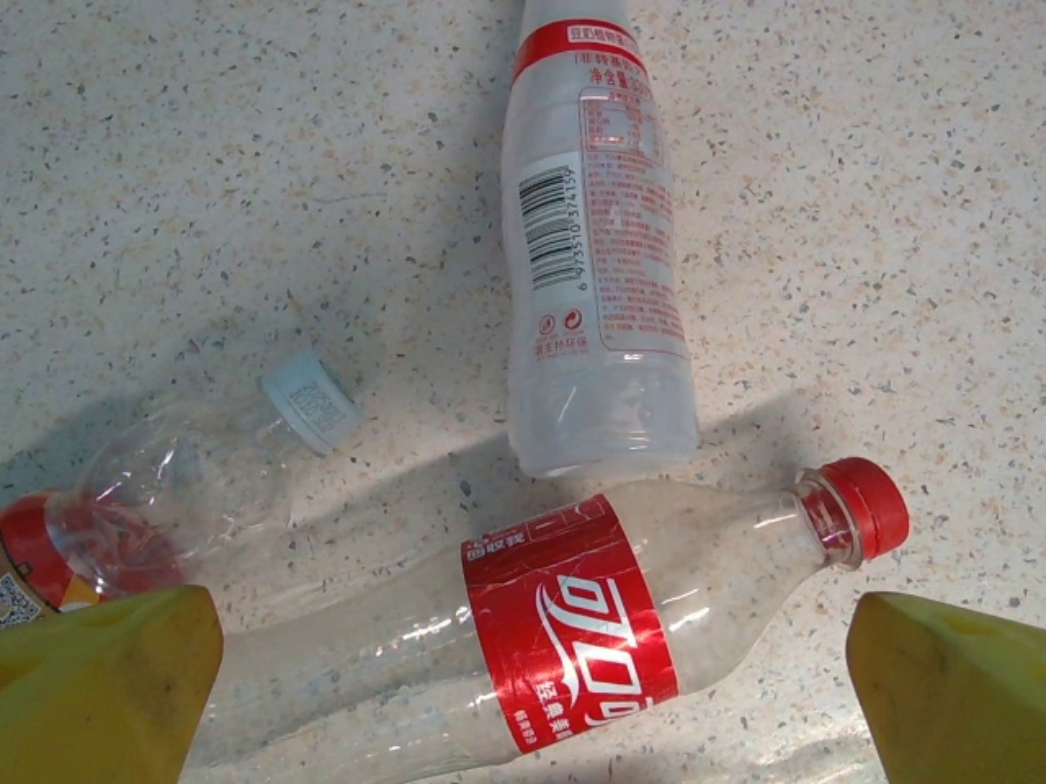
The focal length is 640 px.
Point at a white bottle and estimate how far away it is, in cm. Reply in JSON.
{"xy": [600, 384], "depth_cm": 17.0}
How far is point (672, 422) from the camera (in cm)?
17.3
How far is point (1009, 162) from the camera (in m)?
0.239
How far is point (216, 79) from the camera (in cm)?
24.6
